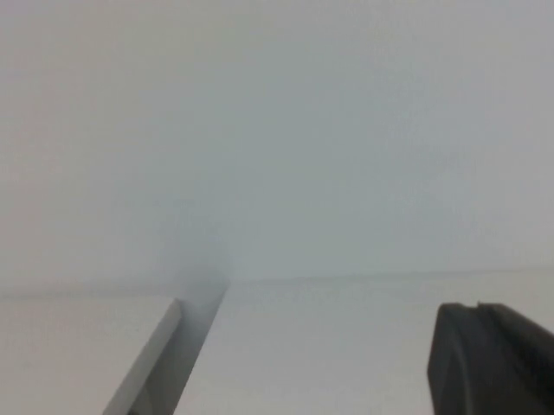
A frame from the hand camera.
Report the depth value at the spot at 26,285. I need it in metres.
0.74
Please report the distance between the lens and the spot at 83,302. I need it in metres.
0.71
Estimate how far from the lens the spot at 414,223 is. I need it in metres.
0.63
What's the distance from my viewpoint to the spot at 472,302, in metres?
0.56
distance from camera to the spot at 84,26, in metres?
0.59
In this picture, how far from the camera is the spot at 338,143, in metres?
0.60
